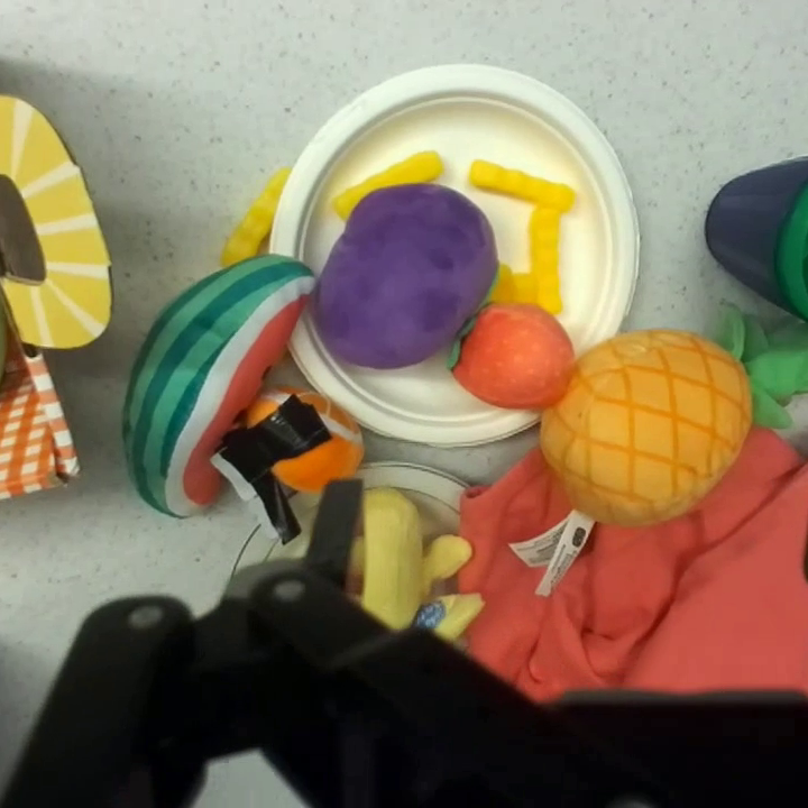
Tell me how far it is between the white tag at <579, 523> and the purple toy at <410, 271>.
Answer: Roughly 14.6 cm in a straight line.
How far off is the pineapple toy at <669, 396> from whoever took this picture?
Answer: 35.0 cm from the camera.
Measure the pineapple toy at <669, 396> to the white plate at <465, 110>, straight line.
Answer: Roughly 15.4 cm.
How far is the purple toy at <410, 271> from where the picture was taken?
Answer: Its depth is about 32.6 cm.
